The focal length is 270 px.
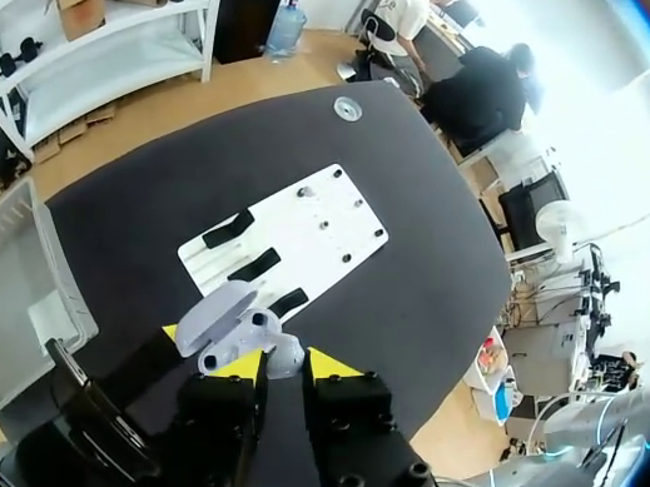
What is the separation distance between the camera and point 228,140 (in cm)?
38.6

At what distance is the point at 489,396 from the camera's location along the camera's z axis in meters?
1.14

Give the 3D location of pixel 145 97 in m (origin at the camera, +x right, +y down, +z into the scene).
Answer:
(-0.973, -0.859, 1.073)

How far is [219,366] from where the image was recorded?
11.4 centimetres

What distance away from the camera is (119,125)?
97.5cm

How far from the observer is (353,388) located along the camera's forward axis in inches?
3.07

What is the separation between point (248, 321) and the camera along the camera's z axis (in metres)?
0.12

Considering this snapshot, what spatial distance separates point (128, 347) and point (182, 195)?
22.3 cm

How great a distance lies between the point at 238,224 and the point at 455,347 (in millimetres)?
469

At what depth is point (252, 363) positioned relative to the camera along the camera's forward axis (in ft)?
0.30

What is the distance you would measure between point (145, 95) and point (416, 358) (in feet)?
5.58

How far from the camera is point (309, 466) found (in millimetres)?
291

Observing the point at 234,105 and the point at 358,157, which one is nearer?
the point at 358,157

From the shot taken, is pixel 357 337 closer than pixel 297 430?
No

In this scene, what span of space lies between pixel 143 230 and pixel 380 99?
589 mm

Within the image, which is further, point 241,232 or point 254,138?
point 254,138

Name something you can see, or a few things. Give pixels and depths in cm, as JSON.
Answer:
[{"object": "open case", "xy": [244, 331], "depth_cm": 12.2}, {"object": "small white earbud", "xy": [282, 359], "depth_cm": 10.7}]

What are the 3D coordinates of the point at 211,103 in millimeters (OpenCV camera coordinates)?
(-603, -792, 1221)
